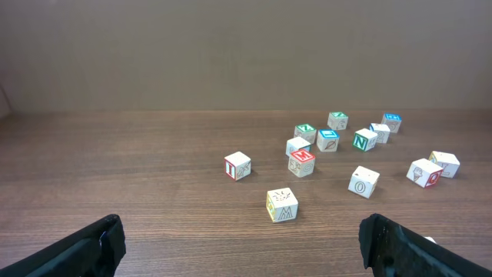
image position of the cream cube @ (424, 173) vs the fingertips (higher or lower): higher
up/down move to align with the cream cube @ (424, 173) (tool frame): down by 13.7 centimeters
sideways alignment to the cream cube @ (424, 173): right by 26.7 centimeters
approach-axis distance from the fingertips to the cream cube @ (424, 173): 24.0 centimeters
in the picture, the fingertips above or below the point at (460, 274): above
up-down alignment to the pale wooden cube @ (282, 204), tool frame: down by 13.4 centimeters
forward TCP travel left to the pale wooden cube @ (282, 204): 17.0 centimeters
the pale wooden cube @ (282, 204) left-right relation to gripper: right
